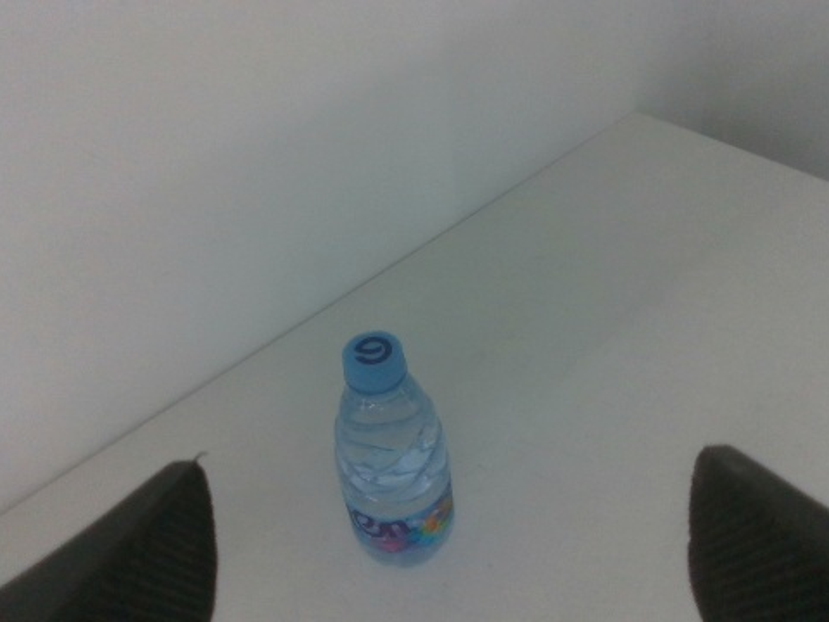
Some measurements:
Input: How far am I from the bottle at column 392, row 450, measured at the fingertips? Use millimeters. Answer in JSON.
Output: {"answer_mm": 291}
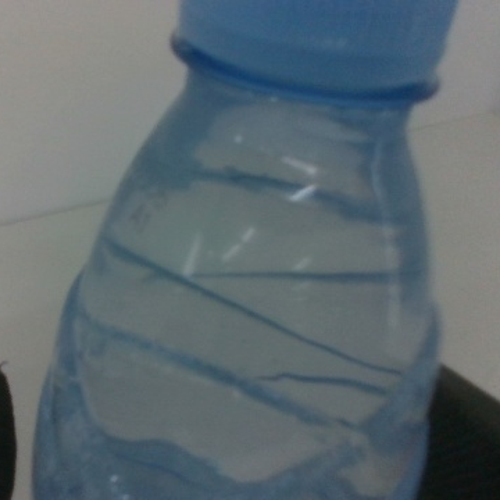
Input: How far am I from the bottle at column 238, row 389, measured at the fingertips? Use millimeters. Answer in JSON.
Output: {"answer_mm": 146}
